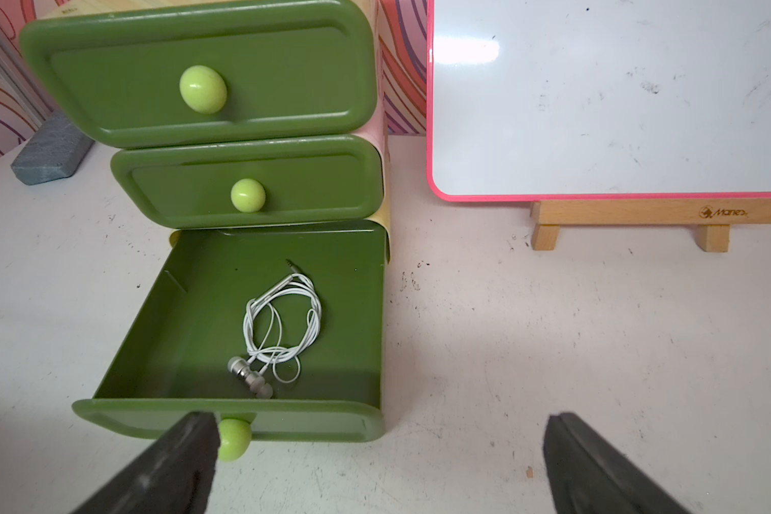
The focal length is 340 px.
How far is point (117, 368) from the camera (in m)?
0.255
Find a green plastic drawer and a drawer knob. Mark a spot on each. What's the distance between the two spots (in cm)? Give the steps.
Green plastic drawer: pixel (320, 177), depth ≈ 26.3 cm
Drawer knob: pixel (201, 83), depth ≈ 20.1 cm
Gap across the image ≈ 7.1 cm
Depth gap = 26.3 - 20.1 = 6.2 cm
Total distance = sqrt(gap across the image^2 + depth gap^2) = sqrt(7.1^2 + 6.2^2) = 9.4 cm
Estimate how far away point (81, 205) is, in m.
0.457
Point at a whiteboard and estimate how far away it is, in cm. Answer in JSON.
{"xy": [665, 64], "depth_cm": 28.1}
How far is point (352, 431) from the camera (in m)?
0.227
